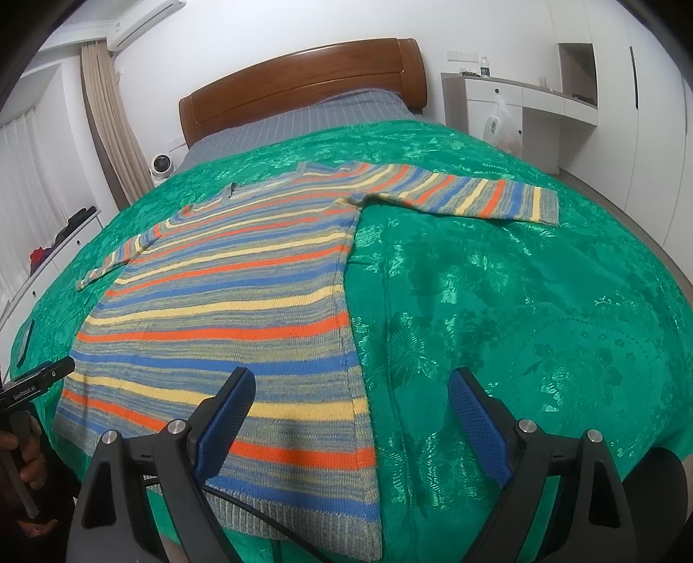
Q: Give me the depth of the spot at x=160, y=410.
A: 0.141 m.
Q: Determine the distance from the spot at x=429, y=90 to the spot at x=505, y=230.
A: 1.893 m.
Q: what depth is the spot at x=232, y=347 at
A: 0.168 m.
